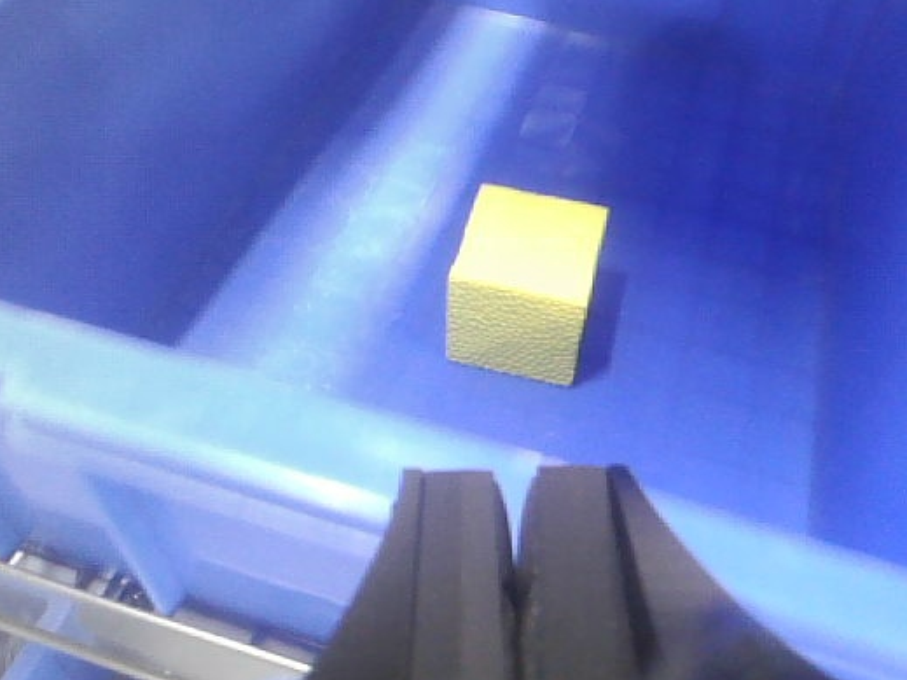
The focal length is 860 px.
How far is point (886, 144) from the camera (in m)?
0.419
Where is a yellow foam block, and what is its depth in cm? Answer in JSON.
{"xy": [523, 270], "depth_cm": 36.6}
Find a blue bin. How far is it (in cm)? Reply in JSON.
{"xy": [240, 112], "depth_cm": 42.3}
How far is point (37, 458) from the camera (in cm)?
21.3
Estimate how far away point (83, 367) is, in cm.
19.5
